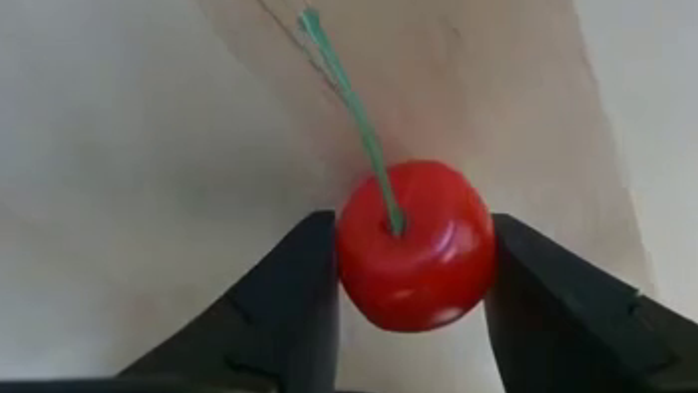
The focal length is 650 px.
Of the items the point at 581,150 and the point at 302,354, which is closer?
the point at 302,354

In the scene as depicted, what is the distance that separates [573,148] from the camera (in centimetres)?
11.6

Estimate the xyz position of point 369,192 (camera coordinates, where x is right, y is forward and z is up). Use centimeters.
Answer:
(0.3, 10.3, 0.1)

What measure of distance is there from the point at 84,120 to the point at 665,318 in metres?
0.079

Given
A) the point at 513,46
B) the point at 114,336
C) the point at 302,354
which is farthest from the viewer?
the point at 114,336

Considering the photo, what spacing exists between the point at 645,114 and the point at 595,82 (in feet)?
0.048

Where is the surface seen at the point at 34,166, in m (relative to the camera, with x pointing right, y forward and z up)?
(-0.047, 0.099, 0.005)

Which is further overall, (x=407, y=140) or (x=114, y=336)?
(x=114, y=336)

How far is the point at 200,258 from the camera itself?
121 mm

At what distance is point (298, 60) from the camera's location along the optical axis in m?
0.093

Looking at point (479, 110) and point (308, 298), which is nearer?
point (308, 298)

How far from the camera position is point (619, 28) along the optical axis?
0.321ft

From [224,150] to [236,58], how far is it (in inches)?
0.69

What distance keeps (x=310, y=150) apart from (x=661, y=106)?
0.062m

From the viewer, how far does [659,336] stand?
6.6 cm

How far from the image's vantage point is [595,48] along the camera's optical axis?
0.100 m

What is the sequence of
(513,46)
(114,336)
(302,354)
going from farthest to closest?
1. (114,336)
2. (513,46)
3. (302,354)

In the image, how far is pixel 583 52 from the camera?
10.0 cm

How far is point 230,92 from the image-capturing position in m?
0.095

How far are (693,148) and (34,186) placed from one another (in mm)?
116

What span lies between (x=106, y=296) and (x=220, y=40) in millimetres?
61

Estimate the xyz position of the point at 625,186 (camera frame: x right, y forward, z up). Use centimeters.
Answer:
(5.5, 12.7, 0.2)

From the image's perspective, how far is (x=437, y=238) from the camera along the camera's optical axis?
3.76 inches
